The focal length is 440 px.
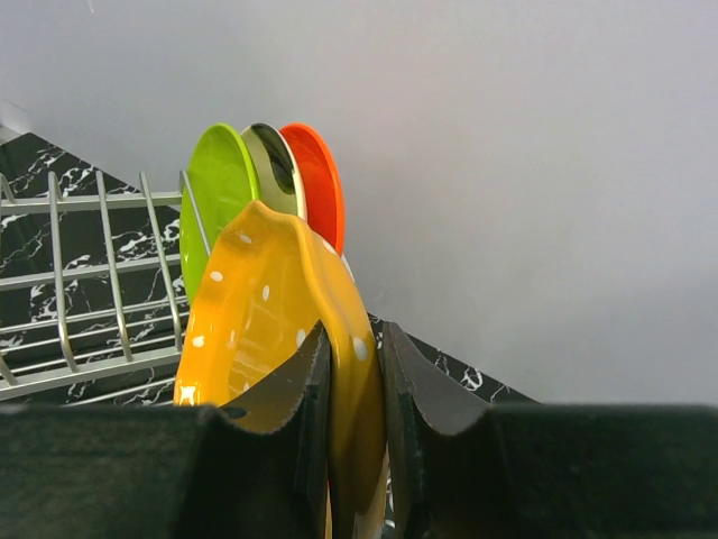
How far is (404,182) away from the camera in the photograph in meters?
0.448

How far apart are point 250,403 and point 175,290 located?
505 mm

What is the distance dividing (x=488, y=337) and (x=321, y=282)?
0.458m

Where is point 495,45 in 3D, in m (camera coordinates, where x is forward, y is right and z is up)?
(0.335, 0.101, 0.176)

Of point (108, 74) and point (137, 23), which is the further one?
point (108, 74)

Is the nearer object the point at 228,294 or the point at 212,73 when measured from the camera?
the point at 228,294

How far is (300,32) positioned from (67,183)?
415 mm

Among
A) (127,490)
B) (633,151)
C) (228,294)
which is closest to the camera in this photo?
(127,490)

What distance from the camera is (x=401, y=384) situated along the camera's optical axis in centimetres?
9.0

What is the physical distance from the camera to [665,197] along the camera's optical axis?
360 millimetres

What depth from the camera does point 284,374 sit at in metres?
0.096

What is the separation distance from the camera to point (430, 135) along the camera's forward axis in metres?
0.403

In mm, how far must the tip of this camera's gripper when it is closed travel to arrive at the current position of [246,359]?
101

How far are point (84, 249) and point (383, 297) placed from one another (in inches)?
14.82

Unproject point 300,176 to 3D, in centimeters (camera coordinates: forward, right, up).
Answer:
(27.6, -4.0, 6.1)

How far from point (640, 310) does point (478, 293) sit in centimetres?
16.2

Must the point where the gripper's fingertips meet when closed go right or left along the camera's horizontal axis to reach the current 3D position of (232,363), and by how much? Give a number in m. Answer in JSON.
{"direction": "left", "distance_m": 0.069}

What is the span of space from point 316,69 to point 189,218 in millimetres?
181

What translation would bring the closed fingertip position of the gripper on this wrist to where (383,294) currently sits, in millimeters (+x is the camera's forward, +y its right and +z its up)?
(423, 27, -7)

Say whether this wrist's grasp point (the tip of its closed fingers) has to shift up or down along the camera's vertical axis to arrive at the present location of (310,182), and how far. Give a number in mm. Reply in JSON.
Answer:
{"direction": "up", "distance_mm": 81}

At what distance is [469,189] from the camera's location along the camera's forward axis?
1.394ft

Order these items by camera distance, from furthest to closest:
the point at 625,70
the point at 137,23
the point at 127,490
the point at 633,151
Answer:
the point at 137,23 → the point at 633,151 → the point at 625,70 → the point at 127,490

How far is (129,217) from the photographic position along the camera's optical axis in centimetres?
58.8

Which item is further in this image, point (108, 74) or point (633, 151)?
point (108, 74)

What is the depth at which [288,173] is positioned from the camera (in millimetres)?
279

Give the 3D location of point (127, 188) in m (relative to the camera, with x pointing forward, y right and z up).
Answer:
(0.619, -0.335, 0.122)

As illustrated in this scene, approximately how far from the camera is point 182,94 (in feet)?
1.580
